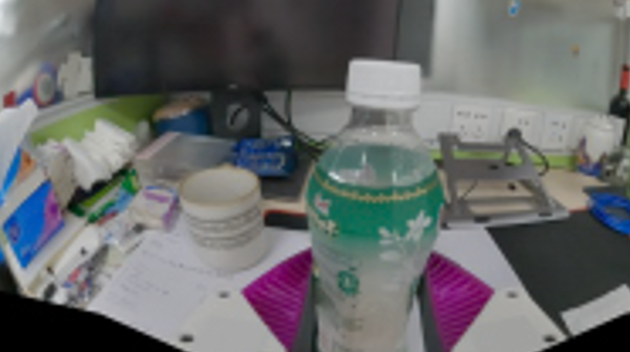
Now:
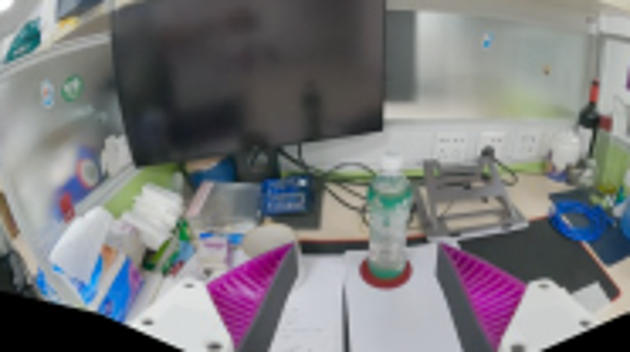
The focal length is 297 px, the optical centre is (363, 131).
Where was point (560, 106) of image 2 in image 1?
[588, 98]
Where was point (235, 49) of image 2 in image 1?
out of view
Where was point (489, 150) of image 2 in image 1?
[515, 132]
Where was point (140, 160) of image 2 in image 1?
[102, 89]
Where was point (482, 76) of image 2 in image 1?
[508, 47]
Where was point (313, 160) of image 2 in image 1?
[304, 126]
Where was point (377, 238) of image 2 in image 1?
hidden
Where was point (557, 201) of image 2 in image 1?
[593, 194]
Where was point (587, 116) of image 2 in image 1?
[619, 104]
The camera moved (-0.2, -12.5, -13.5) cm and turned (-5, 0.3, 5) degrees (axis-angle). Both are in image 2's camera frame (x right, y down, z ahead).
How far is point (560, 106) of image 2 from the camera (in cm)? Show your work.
Same point in image 1: (588, 98)
Lens distortion: too large to triangulate
Depth ≈ 72.9 cm
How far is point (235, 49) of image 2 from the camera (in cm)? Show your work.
Same point in image 1: out of view, so can't triangulate
Depth ≈ 48.9 cm
